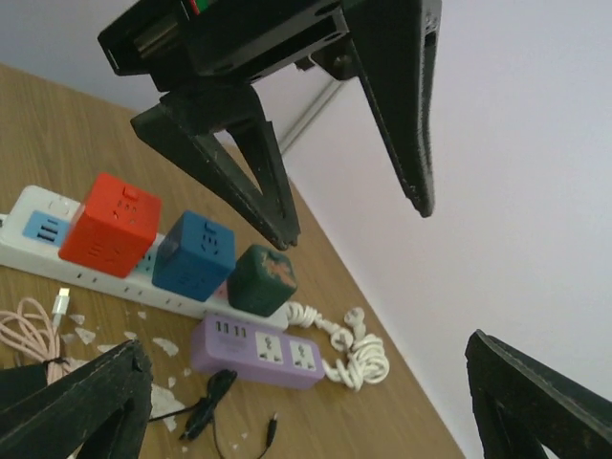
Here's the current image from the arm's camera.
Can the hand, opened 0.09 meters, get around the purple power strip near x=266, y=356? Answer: yes
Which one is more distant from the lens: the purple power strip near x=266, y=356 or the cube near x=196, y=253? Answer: purple power strip
